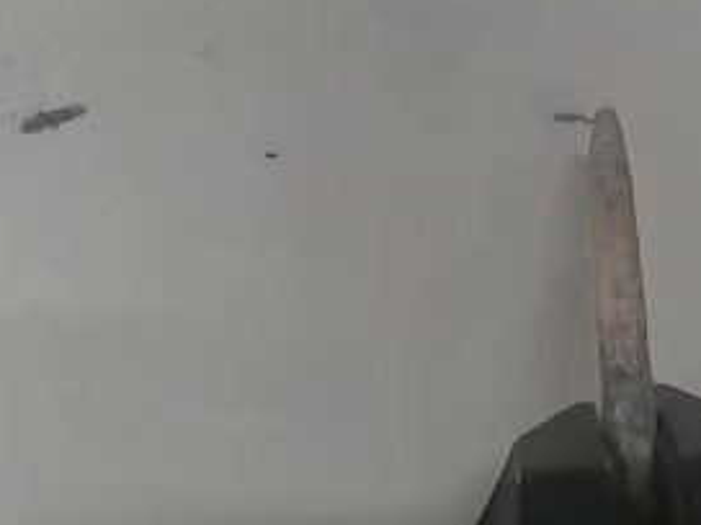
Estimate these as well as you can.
Q: Quick one: depth of the spot at (302, 415) (millimeters)? Format: JSON
A: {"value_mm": 101}
Q: Along the camera's depth axis, how much farther is the spot at (542, 253) than the spot at (673, 487) (millimeters)? Format: JSON
A: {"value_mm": 31}
Q: the depth at the spot at (76, 75) (millimeters)? Format: JSON
A: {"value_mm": 124}
Q: From the spot at (542, 253), how far is the spot at (673, 487) (millimeters)? Format: JSON
A: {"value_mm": 36}
Q: What's the distance from my viewpoint to the spot at (545, 333) (millimeters)? Format: JSON
A: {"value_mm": 101}
Q: Find the distance between the spot at (557, 225) and the camera. I need it in millimeters. Format: JSON
A: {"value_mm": 106}
Q: Next, the distance between the spot at (76, 75) and the spot at (86, 461). I need it in millimeters. Format: JSON
A: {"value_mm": 45}
Q: How far away from the viewer does the spot at (86, 461) sit (millimeters)? Format: JSON
A: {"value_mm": 104}
